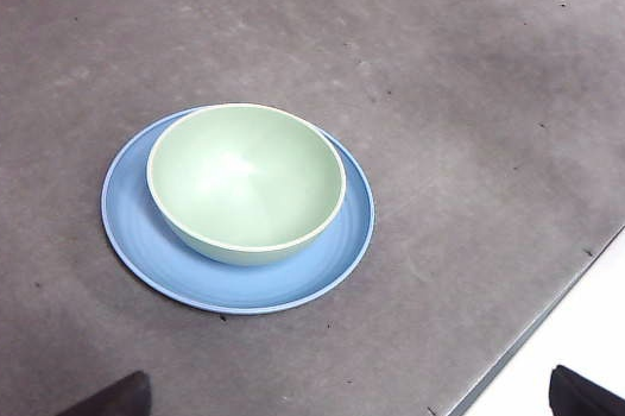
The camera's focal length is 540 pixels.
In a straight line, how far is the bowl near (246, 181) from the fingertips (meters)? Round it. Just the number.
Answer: 0.34
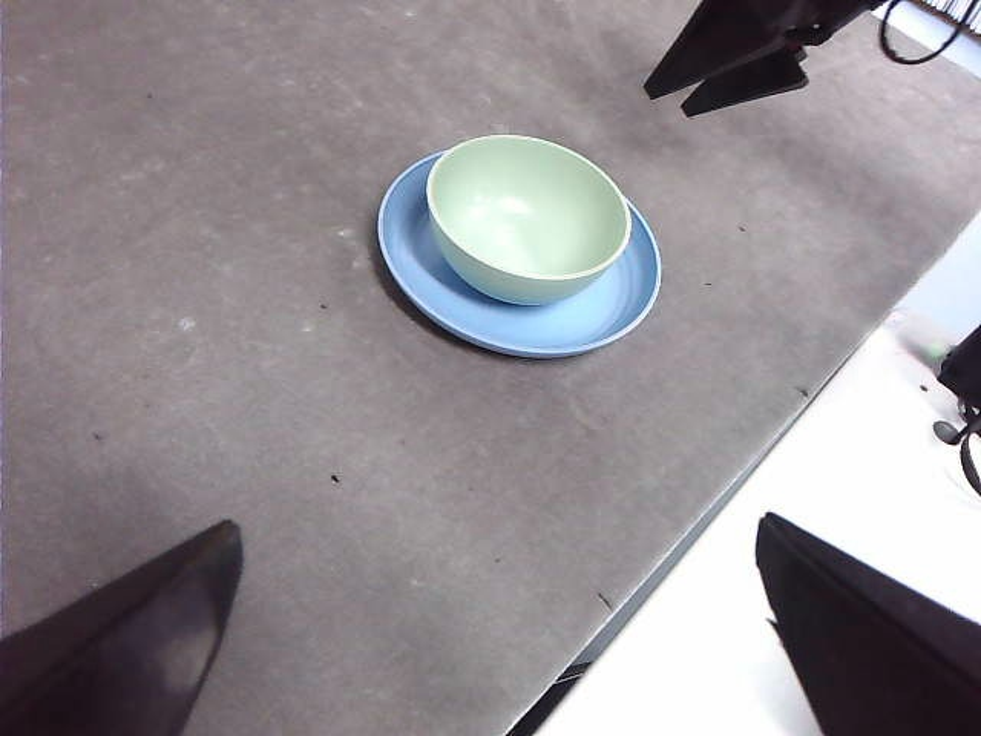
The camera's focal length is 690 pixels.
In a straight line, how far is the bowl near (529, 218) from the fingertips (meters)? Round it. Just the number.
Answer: 0.43
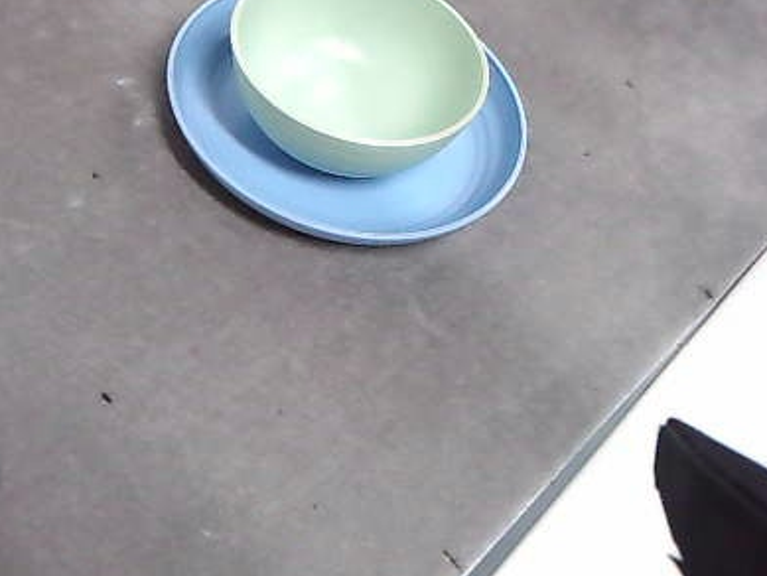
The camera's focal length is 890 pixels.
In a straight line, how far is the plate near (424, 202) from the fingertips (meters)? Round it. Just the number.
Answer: 0.36
